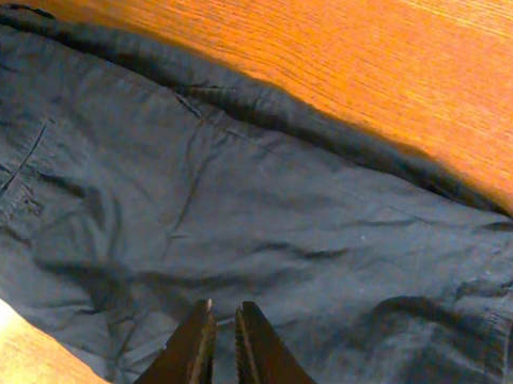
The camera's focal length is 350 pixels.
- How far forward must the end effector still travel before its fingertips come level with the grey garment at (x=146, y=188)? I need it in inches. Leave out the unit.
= 7.7
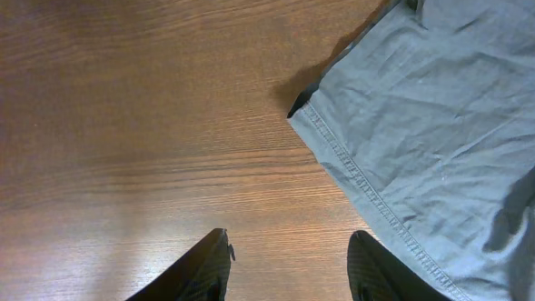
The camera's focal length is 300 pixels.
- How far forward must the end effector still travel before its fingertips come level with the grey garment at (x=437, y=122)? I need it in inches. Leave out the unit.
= 8.0
